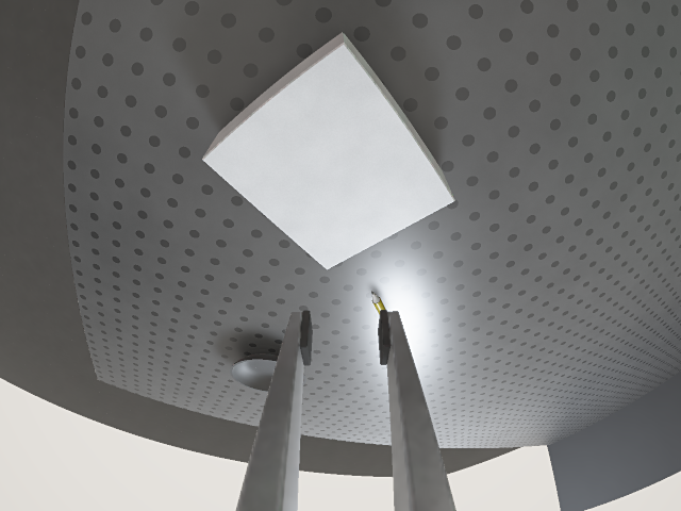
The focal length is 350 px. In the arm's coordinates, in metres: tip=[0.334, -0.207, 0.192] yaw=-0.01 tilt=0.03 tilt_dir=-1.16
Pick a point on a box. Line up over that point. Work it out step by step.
Box: pixel (330, 157)
Where the gripper would land: (341, 161)
Offset right in the picture ~ -0.007 m
Offset up in the picture ~ 0.003 m
Picture right, in the arm's axes = (cos(yaw), sin(yaw)) = (cos(-0.01), sin(-0.01)) = (1.000, -0.010)
Picture up, in the arm's axes = (-sin(yaw), cos(yaw)) = (0.010, 1.000)
Move = offset right * picture right + offset up * picture up = -0.007 * (1.000, -0.010) + 0.003 * (0.010, 1.000) = (-0.007, 0.003) m
Target = tip + move = (0.334, -0.207) + (-0.007, 0.003) = (0.327, -0.204) m
Distance to move = sqrt((-0.007)**2 + 0.003**2) = 0.008 m
Lined up already (within 0.02 m)? 0.008 < 0.02, so yes
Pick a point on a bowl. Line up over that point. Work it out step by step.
Bowl: pixel (255, 371)
Where the gripper would land: (341, 161)
Offset right in the picture ~ -0.120 m
Offset up in the picture ~ -0.330 m
Picture right, in the arm's axes = (cos(yaw), sin(yaw)) = (cos(-0.01), sin(-0.01)) = (1.000, -0.010)
Picture up, in the arm's axes = (-sin(yaw), cos(yaw)) = (0.010, 1.000)
Move = offset right * picture right + offset up * picture up = -0.120 * (1.000, -0.010) + (-0.330) * (0.010, 1.000) = (-0.123, -0.329) m
Target = tip + move = (0.334, -0.207) + (-0.123, -0.329) = (0.211, -0.536) m
Distance to move = sqrt((-0.123)**2 + (-0.329)**2) = 0.351 m
Lined up already (within 0.02 m)? 0.351 >= 0.02, so no
